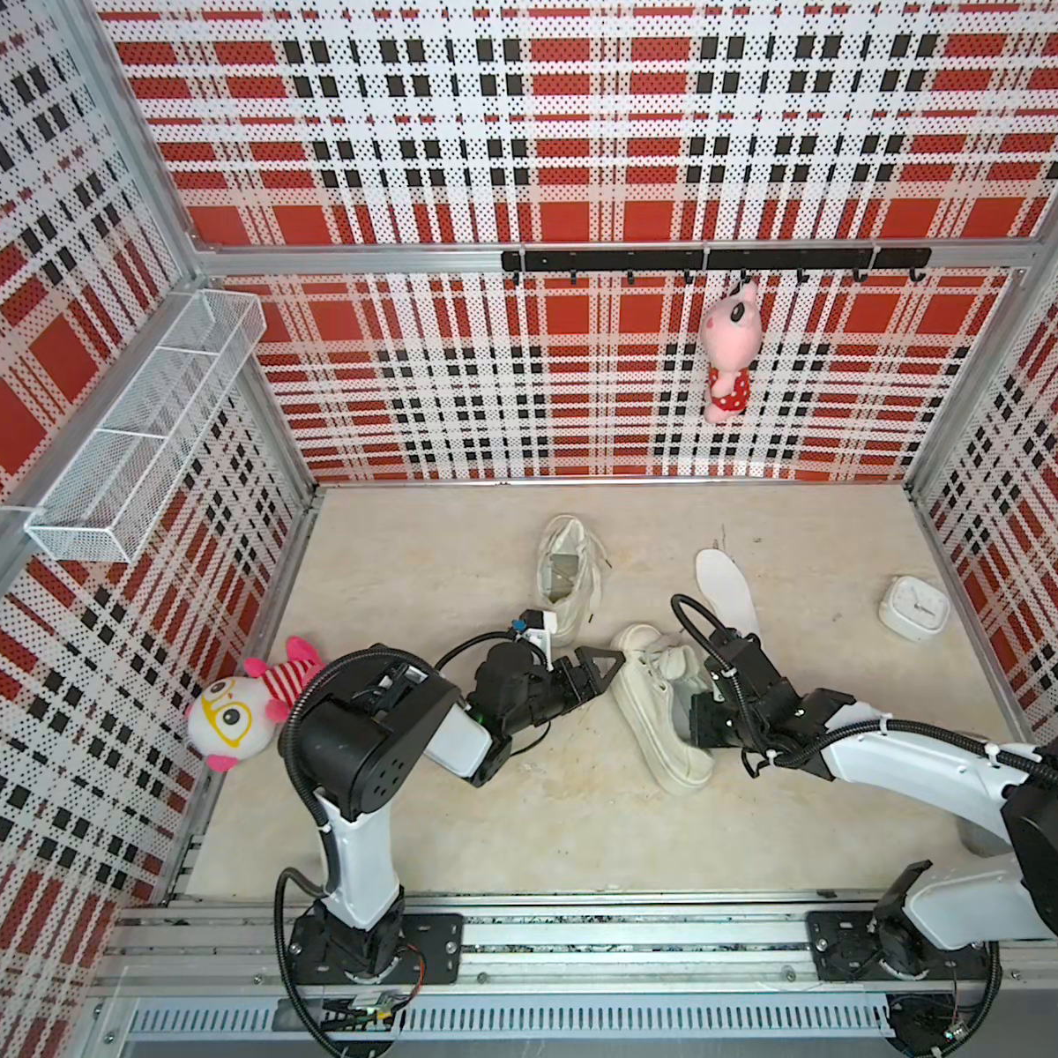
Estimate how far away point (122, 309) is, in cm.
79.7
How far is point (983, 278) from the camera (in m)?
0.964
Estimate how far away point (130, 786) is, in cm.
80.2
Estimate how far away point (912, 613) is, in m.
1.014
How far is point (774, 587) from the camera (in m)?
1.095
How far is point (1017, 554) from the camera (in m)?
0.999
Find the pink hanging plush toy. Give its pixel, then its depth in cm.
(732, 326), 92.1 cm
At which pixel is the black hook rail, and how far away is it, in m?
(630, 260), 0.894 m
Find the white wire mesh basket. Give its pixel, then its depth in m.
(137, 449), 0.753 m
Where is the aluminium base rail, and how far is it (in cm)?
(522, 979), 74.0 cm
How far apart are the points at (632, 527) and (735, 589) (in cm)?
21.6
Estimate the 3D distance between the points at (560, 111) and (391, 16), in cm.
20.6
